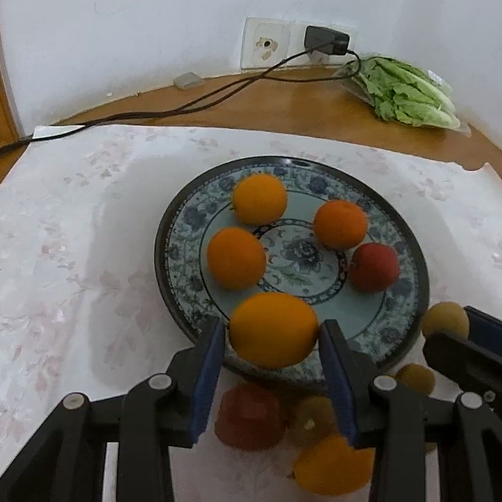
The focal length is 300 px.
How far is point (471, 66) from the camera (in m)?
0.425
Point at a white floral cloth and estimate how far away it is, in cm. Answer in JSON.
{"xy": [39, 258], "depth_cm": 15.8}
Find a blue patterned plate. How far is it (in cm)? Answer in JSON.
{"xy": [402, 306], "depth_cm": 17.1}
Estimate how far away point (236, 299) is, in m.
0.163
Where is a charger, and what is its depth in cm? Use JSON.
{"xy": [325, 40], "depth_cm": 37.9}
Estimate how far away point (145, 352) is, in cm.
14.0
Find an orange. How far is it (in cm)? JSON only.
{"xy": [273, 328], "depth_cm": 11.2}
